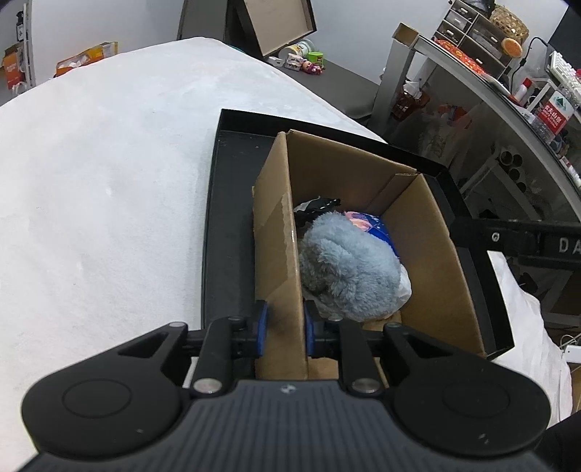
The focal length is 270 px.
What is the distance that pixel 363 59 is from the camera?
31.07 inches

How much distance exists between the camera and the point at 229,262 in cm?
24.4

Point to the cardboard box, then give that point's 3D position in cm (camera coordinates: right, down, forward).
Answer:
[432, 254], at (13.7, 1.2, 22.9)

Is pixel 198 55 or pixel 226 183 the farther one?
pixel 198 55

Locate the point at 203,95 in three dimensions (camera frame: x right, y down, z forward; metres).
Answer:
(-0.142, -0.248, 0.393)

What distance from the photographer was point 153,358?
6.8 cm

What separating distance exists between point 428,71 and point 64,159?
0.963 m

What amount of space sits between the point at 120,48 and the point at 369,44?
4.129 ft

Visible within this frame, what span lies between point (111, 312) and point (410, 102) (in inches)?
29.36

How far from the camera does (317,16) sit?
764 millimetres

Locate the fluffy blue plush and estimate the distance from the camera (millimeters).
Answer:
[345,265], 190 millimeters

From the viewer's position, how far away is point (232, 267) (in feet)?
0.795

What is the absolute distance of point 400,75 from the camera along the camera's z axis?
1.465 feet

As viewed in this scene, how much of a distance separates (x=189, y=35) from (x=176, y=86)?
1310 mm

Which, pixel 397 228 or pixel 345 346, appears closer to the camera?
pixel 345 346

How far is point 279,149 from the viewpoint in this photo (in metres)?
0.195

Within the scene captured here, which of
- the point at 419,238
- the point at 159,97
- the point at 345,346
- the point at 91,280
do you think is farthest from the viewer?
the point at 159,97

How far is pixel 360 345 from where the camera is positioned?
0.265 feet

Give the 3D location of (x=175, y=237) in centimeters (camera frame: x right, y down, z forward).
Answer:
(-10.4, -0.4, 24.0)
